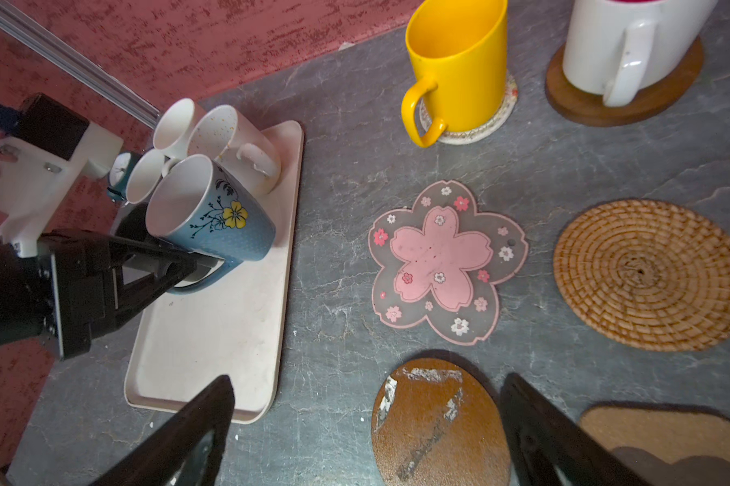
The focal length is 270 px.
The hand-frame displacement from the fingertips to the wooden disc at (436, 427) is 2 inches to the right, 5 inches down and 3 inches forward.
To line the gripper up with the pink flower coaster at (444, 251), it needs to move 3 inches to the right.
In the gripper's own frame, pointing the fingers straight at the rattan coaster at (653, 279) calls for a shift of 8 inches to the right and 1 inch down.
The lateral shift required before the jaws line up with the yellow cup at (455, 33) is 4 inches to the right.
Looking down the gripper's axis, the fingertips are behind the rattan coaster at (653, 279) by 4 inches.
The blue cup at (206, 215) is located 8 inches from the end effector's fingertips.
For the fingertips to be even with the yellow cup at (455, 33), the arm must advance 10 inches.
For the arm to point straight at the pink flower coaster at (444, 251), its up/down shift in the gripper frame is 2 inches down.
